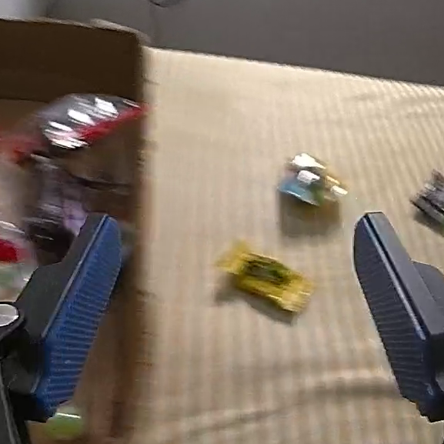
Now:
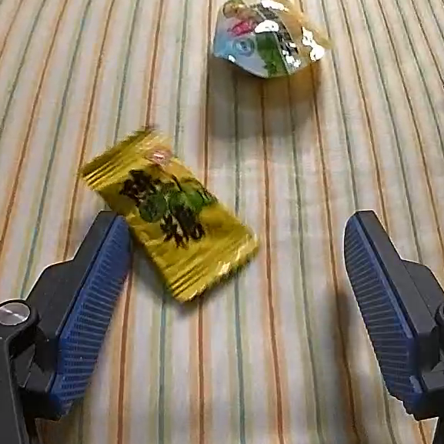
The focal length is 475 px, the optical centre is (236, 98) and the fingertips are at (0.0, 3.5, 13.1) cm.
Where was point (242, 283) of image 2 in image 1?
[308, 306]
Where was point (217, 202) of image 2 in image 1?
[292, 268]
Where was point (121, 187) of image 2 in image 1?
[243, 267]
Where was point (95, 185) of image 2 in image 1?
[229, 268]
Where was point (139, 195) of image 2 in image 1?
[252, 269]
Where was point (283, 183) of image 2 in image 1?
[324, 259]
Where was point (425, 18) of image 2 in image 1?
[402, 163]
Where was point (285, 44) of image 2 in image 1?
[320, 185]
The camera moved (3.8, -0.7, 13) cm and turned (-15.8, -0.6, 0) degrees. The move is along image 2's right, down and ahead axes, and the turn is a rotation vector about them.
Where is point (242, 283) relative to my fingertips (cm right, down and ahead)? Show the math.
In image 1: (308, 306)
Lens distortion: too large to triangulate
Estimated depth: about 12.0 cm
Right of the camera: about 0.1 cm
Down from the camera: about 4.9 cm
From the fingertips = (right, down, depth) - fingertips = (0.1, 4.9, 12.0) - (0.0, 3.5, 13.1) = (0.1, 1.4, -1.1) cm
Between the fingers? maybe
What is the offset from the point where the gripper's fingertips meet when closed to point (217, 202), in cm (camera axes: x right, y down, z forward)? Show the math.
In image 1: (292, 268)
Lens distortion: significant, but it mostly cancels in the depth
Without the rotation = (292, 268) rotated by (15.8, 0.6, 0) degrees = (294, 130)
Disparity in x = 294 - 217 = 77 px
Pixels from centre = 294 - 236 = 58 px
Depth = (focal length * move right - pixels from centre * move ahead) / disparity = (475 * 3.8 - 58 * 13) / 77 = (1805 - 754) / 77 = 1051 / 77 = 13.6 cm
Right of the camera = (x - centre x) * depth / focal length = (217 - 236) * 13.6 / 475 = -0.5 cm
Down from the camera = (y - centre y) * depth / focal length = (202 - 98) * 13.6 / 475 = 3.0 cm
From the fingertips = (right, down, depth) - fingertips = (-0.5, 3.0, 13.6) - (0.0, 3.5, 13.1) = (-0.5, -0.5, 0.5) cm
Between the fingers? maybe
